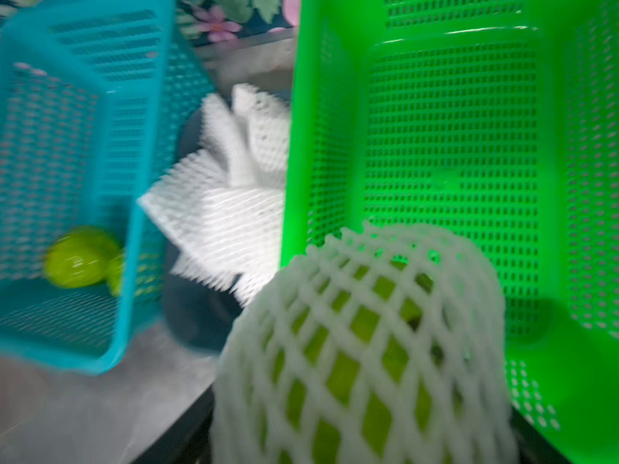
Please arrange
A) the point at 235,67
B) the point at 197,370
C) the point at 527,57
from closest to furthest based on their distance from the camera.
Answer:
the point at 527,57, the point at 197,370, the point at 235,67

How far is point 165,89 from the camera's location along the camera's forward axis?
26.8 cm

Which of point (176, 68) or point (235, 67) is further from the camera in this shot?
point (235, 67)

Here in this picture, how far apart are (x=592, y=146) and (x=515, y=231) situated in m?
0.09

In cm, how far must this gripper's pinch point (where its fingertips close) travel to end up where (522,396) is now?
19.2

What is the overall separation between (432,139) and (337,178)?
111 millimetres

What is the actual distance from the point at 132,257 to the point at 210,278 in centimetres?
7.6

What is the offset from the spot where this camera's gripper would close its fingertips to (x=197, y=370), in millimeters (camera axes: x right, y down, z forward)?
(-151, 114, 258)

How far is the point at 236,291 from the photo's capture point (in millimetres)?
314

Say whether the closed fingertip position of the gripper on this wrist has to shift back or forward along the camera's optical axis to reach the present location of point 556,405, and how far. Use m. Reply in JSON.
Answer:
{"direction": "forward", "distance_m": 0.075}

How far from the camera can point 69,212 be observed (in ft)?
1.38

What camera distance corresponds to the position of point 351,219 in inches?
11.15

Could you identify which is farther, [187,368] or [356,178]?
[187,368]

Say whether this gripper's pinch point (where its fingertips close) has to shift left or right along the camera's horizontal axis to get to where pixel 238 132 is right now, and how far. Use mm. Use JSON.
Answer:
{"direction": "left", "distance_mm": 82}

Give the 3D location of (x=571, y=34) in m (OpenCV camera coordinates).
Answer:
(0.238, -0.168, 0.203)

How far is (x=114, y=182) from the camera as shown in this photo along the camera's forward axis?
428 mm

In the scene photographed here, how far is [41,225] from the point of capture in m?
0.40

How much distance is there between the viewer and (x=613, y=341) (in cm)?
16.1

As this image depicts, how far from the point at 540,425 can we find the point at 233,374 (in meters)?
0.22

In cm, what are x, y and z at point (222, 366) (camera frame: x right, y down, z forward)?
(-2.3, 3.4, 7.4)

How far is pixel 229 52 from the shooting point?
0.39 meters

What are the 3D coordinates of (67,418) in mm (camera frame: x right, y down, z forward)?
(-339, 247, 427)

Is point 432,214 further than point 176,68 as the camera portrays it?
No

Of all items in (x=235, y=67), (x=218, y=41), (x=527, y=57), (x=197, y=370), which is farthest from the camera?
(x=218, y=41)

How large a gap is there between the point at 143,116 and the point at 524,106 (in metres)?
0.50

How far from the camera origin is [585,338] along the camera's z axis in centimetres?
18.3

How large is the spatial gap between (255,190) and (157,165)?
9.6cm
